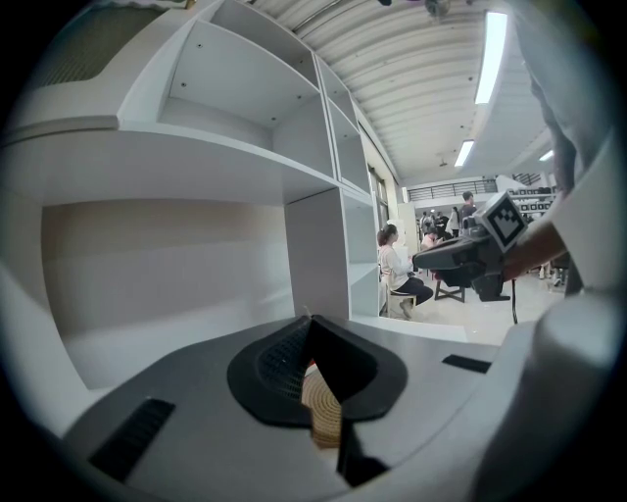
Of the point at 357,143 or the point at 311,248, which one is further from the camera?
the point at 357,143

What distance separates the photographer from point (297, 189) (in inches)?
14.27

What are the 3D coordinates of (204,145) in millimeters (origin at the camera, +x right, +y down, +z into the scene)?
(-138, -131, 140)

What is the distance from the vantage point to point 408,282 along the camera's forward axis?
1.519m

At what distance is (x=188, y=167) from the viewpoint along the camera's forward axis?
0.173 meters

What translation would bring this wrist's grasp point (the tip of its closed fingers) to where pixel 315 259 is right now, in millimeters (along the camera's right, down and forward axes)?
(1, -21, 321)

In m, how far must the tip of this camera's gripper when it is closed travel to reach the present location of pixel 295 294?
0.426

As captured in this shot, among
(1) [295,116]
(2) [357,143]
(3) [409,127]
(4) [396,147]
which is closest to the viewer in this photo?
(1) [295,116]

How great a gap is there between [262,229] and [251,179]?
0.308 m

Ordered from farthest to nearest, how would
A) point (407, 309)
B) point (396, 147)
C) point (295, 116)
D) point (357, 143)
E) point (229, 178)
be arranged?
1. point (396, 147)
2. point (407, 309)
3. point (357, 143)
4. point (295, 116)
5. point (229, 178)

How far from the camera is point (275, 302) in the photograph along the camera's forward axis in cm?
60.2

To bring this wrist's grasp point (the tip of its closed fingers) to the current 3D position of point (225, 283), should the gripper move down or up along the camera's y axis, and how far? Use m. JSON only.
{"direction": "down", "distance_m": 0.066}

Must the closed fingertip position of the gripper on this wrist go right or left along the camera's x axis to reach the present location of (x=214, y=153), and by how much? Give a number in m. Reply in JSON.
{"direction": "left", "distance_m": 0.145}

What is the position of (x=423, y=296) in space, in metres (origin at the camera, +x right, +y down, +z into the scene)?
(1.298, 0.568, 1.446)

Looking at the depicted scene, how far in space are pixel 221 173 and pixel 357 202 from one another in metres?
0.405

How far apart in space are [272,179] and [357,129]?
519 mm

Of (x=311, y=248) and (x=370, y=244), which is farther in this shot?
(x=370, y=244)

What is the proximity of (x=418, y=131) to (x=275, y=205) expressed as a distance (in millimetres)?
3197

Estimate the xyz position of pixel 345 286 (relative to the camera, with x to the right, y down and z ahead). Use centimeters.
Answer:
(8.6, 10.2, 37.8)

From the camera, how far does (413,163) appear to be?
123.42 inches

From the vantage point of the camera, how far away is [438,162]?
2903 mm

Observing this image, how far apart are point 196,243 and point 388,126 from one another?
3069 millimetres

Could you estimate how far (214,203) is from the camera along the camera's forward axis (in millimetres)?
416

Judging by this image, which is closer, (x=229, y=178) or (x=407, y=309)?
(x=229, y=178)

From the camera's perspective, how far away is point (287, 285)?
2.154ft

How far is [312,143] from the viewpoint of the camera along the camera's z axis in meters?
0.374

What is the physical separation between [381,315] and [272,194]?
2.066m
